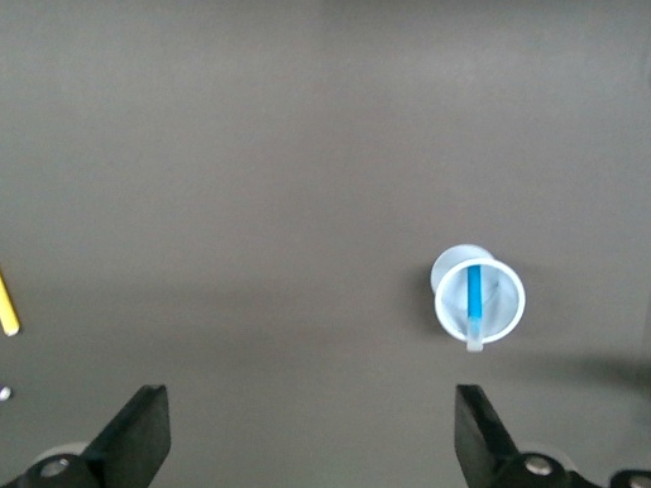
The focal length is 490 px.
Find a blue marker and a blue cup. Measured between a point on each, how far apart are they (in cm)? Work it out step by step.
Blue marker: pixel (474, 293), depth ≈ 51.8 cm
Blue cup: pixel (506, 304), depth ≈ 53.7 cm
Difference in the image plane ≈ 4.3 cm
Depth difference = 53.7 − 51.8 = 1.9 cm
Distance = √(difference in the image plane² + depth difference²) = √(4.3² + 1.9²) = 4.7 cm
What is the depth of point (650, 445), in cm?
61.1
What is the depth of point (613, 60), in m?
0.539
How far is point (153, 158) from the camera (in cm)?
60.1
